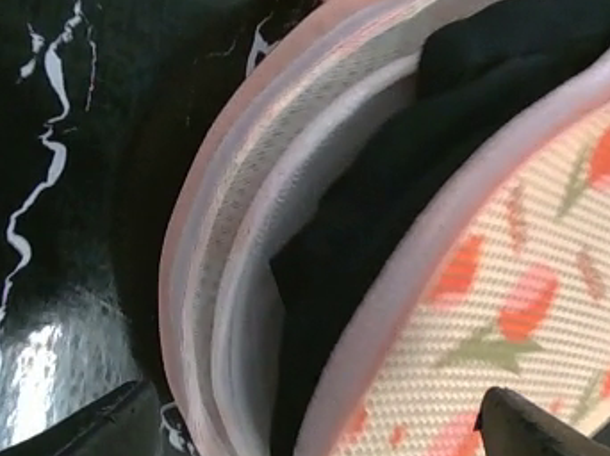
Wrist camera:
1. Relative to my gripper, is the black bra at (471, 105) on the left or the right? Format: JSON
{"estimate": "right"}
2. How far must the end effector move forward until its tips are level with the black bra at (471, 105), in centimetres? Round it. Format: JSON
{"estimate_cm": 7}
